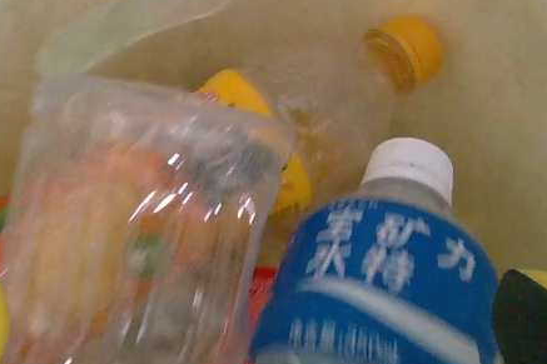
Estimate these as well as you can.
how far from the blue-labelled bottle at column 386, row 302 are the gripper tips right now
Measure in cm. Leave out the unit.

3.7

